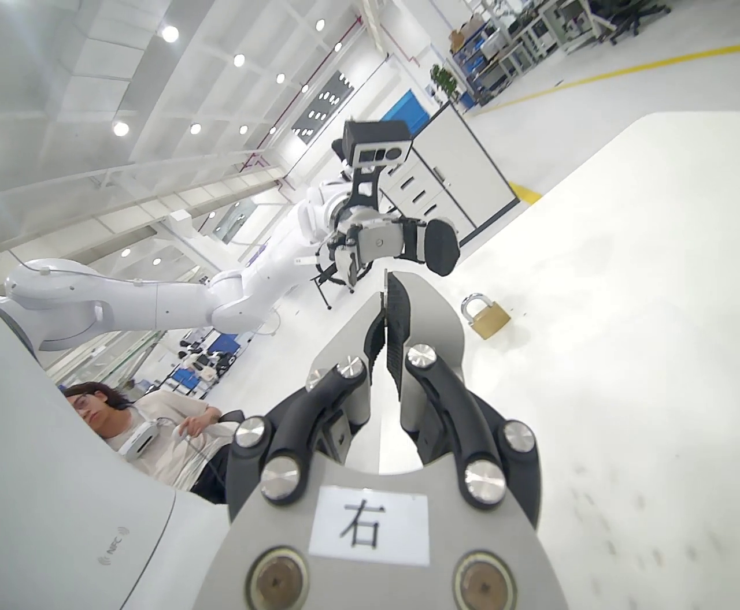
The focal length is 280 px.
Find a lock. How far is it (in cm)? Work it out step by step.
Location: (485, 318)
Edge pixels: (470, 326), (495, 301)
Apparent span = √((495 - 470)² + (326 - 301)²) = 35 px
Real span ≈ 4.5 cm
Distance = focal length · real span / apparent span = 280 · 4.5 / 35 = 36.0 cm
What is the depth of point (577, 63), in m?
3.17
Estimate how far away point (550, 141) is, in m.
2.33
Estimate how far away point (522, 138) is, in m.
2.93
